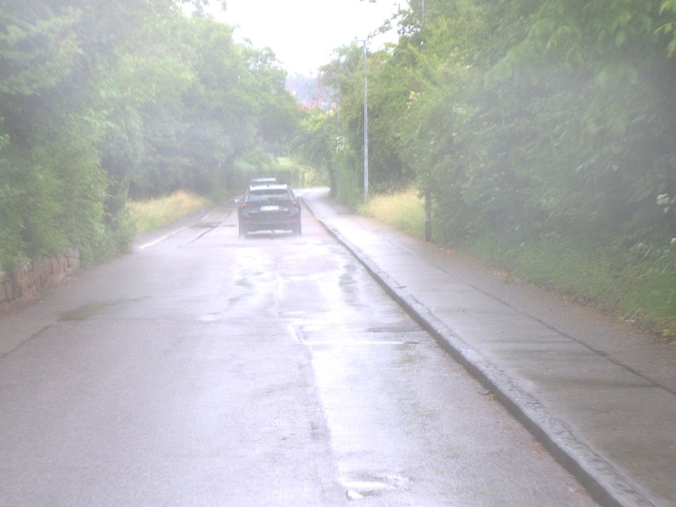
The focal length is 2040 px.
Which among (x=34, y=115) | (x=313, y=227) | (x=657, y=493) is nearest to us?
(x=657, y=493)

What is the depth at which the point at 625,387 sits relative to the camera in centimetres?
1411

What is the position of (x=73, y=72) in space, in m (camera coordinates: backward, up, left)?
(-23.00, 2.03, 2.99)

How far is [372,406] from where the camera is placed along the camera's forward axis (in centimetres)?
1443

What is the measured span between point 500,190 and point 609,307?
10097 mm

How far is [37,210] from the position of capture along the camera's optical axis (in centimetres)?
2419

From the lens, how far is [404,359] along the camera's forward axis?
18604 mm

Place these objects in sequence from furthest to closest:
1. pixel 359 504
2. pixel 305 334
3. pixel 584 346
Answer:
1. pixel 305 334
2. pixel 584 346
3. pixel 359 504

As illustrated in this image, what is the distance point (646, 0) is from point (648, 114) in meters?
2.13

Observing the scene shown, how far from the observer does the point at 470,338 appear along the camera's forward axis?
63.0ft

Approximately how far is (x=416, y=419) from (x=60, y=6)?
11343 millimetres

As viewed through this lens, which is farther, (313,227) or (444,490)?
(313,227)

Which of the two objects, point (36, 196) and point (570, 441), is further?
point (36, 196)

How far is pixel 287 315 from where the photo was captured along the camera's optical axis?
83.5 ft

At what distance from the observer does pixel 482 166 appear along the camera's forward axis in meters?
32.3

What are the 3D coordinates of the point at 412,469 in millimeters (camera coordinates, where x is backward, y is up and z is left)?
(-11421, -1196, -414)

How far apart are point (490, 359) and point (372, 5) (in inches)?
983

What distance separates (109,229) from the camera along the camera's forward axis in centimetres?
3766

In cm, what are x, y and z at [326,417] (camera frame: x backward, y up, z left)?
(-1387, -111, 8)

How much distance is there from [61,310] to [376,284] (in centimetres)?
780

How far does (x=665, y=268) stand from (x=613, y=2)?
4373 millimetres

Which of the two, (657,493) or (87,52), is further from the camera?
(87,52)

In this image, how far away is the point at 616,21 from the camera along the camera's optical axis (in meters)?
17.2
